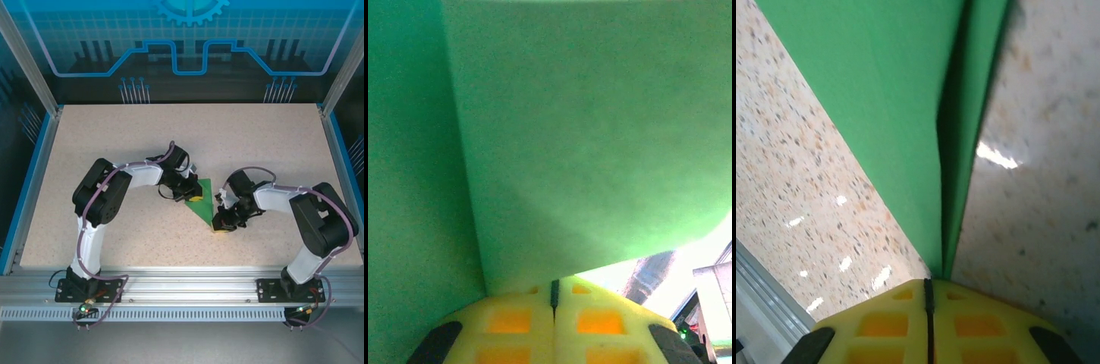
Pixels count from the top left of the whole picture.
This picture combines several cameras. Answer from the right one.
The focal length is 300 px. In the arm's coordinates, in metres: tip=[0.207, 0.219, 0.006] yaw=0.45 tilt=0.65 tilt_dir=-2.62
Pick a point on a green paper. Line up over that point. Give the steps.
Green paper: pixel (887, 99)
Spot straight below the gripper: (934, 292)
Offset right in the image ≈ -0.016 m
Offset up in the image ≈ 0.058 m
Image right, in the arm's axes = (cos(yaw), sin(yaw)) = (cos(0.45), sin(0.45)) = (0.900, 0.435)
Image up, in the arm's axes = (-sin(yaw), cos(yaw)) = (-0.435, 0.900)
Move = offset right · image right + offset up · image up = -0.016 · (0.900, 0.435) + 0.058 · (-0.435, 0.900) = (-0.040, 0.045) m
Goal = tip + move = (0.207, 0.219) + (-0.040, 0.045) = (0.167, 0.264) m
Distance to move = √((-0.040)² + 0.045²) = 0.060 m
Already lined up (within 0.02 m)? 0.060 ≥ 0.02, so no
